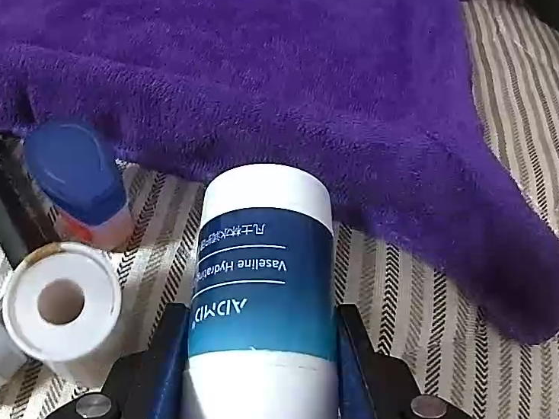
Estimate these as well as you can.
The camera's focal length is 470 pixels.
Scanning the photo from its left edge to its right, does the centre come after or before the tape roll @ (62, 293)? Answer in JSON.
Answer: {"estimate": "after"}
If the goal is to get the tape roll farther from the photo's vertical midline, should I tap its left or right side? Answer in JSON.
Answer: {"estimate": "right"}
